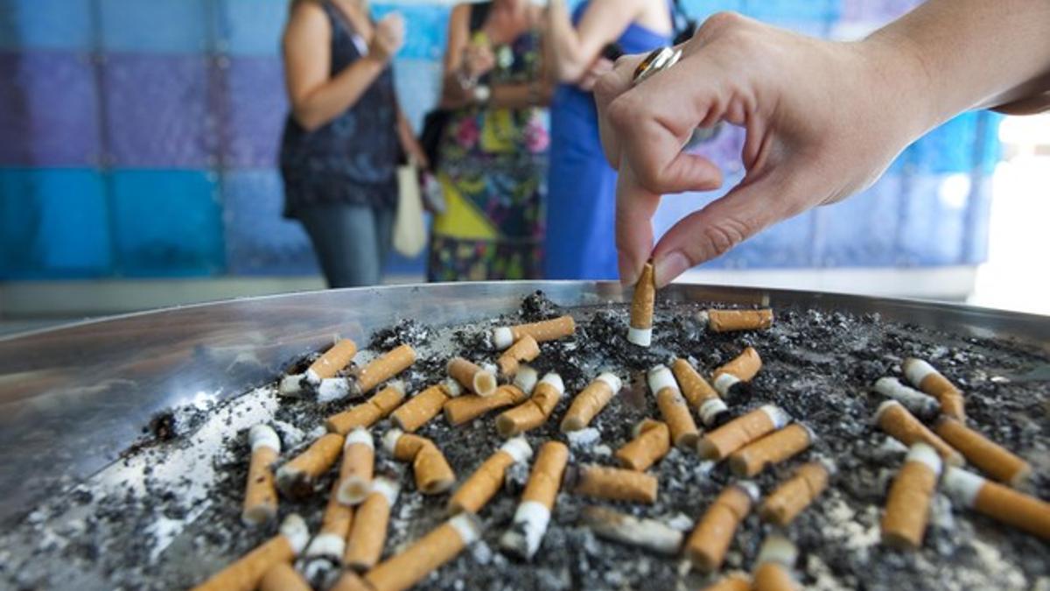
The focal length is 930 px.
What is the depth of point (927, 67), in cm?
126.6
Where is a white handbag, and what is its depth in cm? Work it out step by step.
Position in the image: (409, 214)
Endpoints: (408, 164), (410, 257)
Apparent size = √((410 − 408)² + (257 − 164)²) = 93 px
Physical size ≈ 30.6 cm
Depth = focal length × physical size ÷ apparent size = 930 × 30.6 ÷ 93 = 306.0 cm
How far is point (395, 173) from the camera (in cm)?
287.6
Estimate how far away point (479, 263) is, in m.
2.913
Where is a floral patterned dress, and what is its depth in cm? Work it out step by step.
Position in the image: (493, 181)
Endpoints: (476, 280), (520, 36)
Apparent size = √((520 − 476)² + (280 − 36)²) = 248 px
Physical size ≈ 76.4 cm
Depth = focal length × physical size ÷ apparent size = 930 × 76.4 ÷ 248 = 286.5 cm
